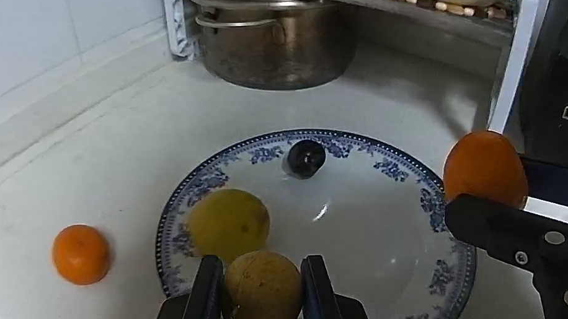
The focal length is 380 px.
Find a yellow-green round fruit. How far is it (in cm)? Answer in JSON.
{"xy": [229, 225], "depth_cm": 21.3}
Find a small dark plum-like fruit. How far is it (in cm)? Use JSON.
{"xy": [306, 158], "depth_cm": 29.0}
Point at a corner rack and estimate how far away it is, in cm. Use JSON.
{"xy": [511, 47], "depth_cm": 24.1}
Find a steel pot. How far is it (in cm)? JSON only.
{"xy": [275, 47], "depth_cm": 38.2}
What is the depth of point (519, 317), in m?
0.194
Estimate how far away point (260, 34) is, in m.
0.372
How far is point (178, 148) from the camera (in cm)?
34.1
